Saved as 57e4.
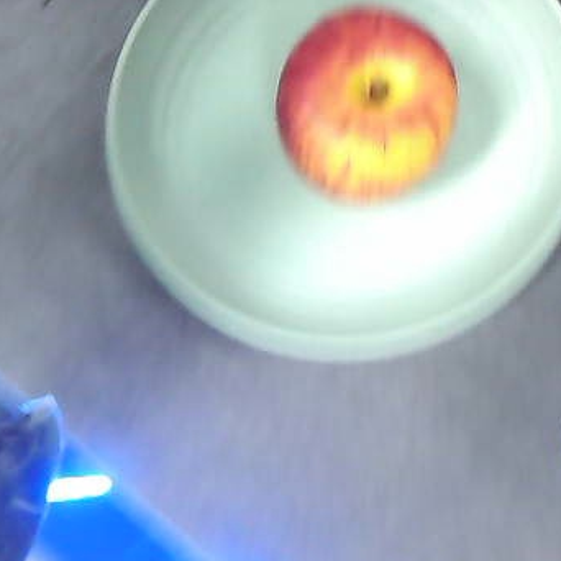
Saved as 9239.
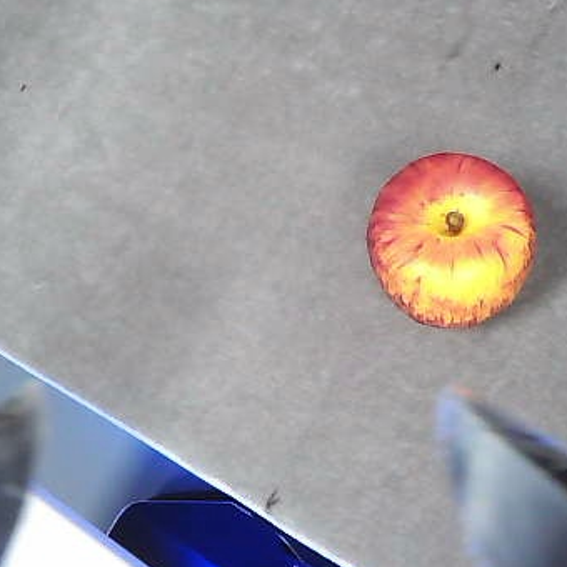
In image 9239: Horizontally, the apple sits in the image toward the right.
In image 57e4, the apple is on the right.
